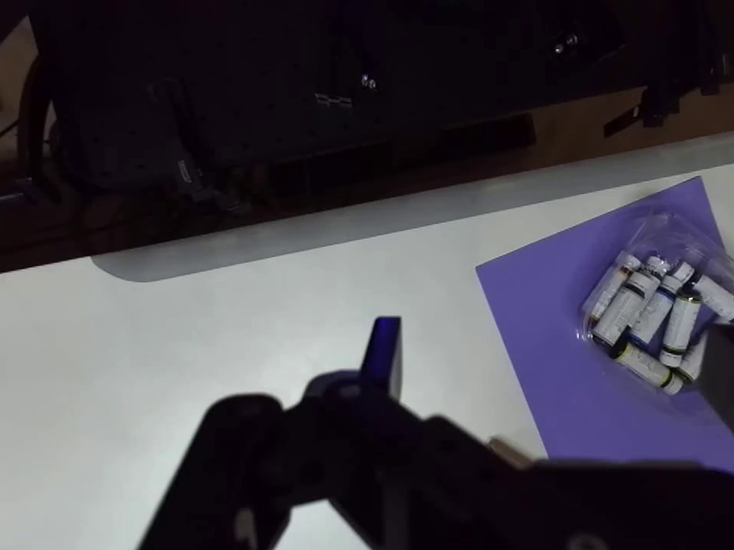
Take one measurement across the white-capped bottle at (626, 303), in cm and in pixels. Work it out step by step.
Real span ~ 10.2 cm
Endpoints: (601, 339), (660, 259)
Apparent span = sqrt((660 - 601)**2 + (339 - 259)**2) = 99 px
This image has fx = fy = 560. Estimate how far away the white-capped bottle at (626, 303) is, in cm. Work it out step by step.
Distance = focal length * real span / apparent span = 560 * 10.2 / 99 = 57.7 cm
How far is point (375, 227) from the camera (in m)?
0.555
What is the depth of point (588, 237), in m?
0.579
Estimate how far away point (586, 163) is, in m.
0.586
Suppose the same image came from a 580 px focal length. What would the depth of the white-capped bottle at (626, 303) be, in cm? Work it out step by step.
Distance = focal length * real span / apparent span = 580 * 10.2 / 99 = 59.8 cm
